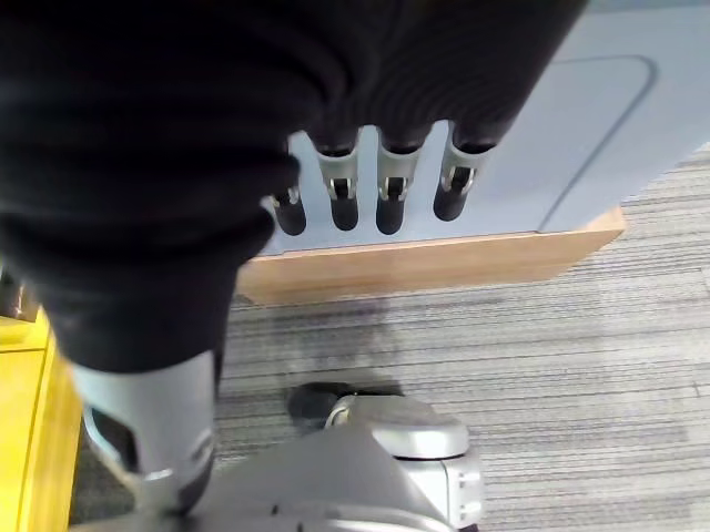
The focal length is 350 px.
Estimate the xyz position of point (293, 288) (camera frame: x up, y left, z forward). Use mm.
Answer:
(-11, 78, 609)

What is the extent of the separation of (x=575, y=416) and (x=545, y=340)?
0.424ft

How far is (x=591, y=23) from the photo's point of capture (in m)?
0.181

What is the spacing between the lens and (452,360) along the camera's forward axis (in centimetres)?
63.1

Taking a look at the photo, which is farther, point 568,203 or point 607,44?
point 568,203

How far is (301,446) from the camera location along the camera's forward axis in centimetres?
17.1

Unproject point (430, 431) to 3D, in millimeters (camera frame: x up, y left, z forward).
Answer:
(-112, -70, 263)

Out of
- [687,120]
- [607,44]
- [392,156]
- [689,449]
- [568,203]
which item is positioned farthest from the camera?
[689,449]

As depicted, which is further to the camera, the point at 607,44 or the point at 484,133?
the point at 607,44

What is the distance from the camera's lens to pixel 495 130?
9.7 centimetres

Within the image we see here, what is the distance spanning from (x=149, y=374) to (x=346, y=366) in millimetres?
598

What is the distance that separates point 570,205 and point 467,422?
15.31 inches

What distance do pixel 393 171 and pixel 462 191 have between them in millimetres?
34

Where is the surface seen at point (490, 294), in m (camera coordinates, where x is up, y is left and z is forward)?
(-0.023, -0.291, 0.664)

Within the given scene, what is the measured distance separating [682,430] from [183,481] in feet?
2.602

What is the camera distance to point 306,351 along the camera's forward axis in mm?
648

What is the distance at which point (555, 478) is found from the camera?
21.98 inches

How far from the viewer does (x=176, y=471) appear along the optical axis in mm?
70

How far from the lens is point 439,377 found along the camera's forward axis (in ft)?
2.042

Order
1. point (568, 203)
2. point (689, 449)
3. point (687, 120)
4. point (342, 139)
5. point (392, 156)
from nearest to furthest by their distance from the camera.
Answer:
point (342, 139) < point (392, 156) < point (687, 120) < point (568, 203) < point (689, 449)

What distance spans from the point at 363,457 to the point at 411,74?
6.72 inches

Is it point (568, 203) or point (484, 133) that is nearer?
point (484, 133)

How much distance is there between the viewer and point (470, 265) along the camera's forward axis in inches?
21.97
